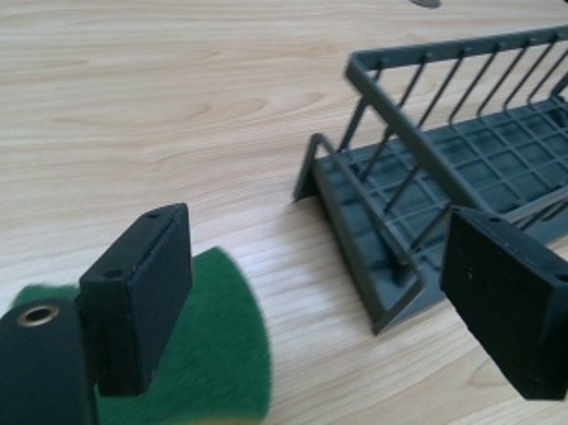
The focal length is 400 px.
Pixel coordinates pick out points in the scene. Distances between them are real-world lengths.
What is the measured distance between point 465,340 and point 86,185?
0.229m

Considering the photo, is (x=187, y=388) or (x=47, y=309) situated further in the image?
(x=187, y=388)

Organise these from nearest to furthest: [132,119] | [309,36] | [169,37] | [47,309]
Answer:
[47,309], [132,119], [169,37], [309,36]

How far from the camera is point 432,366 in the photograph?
20.8 centimetres

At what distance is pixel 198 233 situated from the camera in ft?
0.734

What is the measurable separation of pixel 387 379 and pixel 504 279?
14.1 cm

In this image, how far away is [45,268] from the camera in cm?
19.5

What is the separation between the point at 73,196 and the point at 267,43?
0.213 metres

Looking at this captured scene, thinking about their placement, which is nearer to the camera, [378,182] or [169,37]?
[378,182]

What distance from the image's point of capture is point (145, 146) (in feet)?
0.825

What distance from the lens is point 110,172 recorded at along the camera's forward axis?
0.235 m

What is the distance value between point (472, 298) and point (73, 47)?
1.039 ft

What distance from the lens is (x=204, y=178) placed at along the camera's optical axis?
0.247 m

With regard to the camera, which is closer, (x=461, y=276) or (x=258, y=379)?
(x=461, y=276)

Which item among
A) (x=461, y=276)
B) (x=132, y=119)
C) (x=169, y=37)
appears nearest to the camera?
(x=461, y=276)

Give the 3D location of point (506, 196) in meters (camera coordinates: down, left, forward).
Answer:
(-0.009, -0.133, 0.241)

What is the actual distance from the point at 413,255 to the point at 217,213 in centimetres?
11.2

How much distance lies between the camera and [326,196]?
21.7 cm

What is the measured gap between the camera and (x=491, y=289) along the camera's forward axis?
0.270ft

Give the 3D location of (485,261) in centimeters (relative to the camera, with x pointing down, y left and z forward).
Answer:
(1.0, -4.2, 8.4)

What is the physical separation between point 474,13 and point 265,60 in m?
0.299

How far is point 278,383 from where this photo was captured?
188 mm

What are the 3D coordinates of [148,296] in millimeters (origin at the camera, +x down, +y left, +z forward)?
(16, 25, 75)
